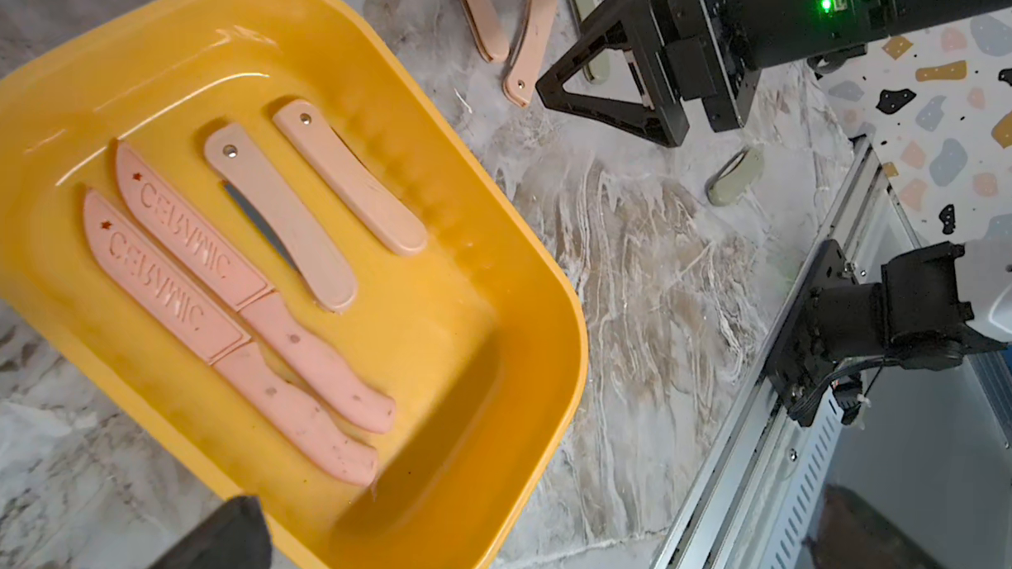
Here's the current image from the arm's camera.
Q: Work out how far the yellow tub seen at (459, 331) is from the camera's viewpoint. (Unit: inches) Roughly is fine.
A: 13 in
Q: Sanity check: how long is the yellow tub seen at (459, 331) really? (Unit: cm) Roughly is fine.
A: 24 cm
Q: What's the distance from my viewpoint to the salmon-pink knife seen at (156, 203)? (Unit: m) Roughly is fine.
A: 0.24 m
